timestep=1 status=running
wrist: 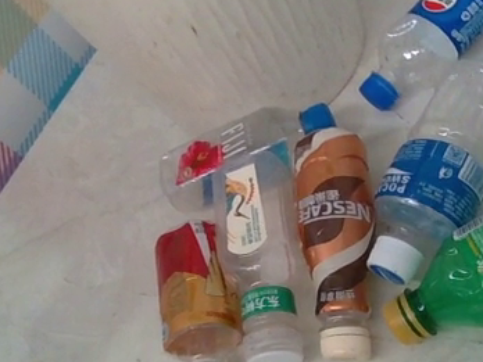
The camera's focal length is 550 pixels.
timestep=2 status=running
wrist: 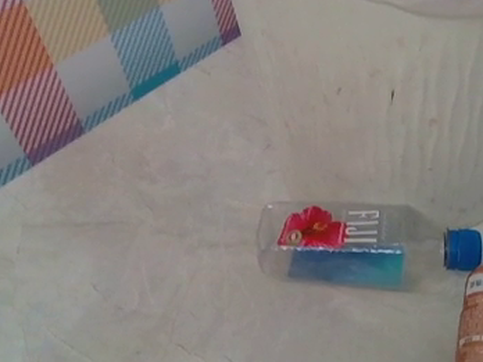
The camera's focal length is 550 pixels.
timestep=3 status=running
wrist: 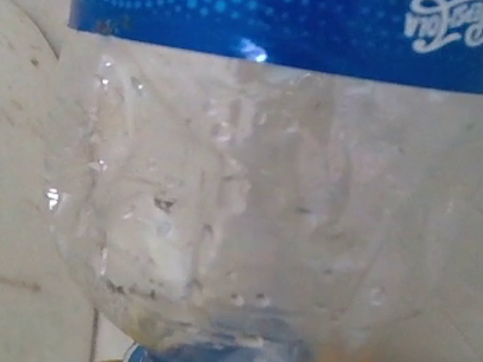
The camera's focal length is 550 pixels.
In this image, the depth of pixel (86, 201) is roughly 2.6 inches.
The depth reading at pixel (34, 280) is 4.8 inches.
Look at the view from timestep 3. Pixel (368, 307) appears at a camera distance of 2.4 inches.
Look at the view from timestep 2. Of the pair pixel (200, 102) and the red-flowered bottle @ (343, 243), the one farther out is pixel (200, 102).
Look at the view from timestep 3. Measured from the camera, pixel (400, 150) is 2.2 inches away.
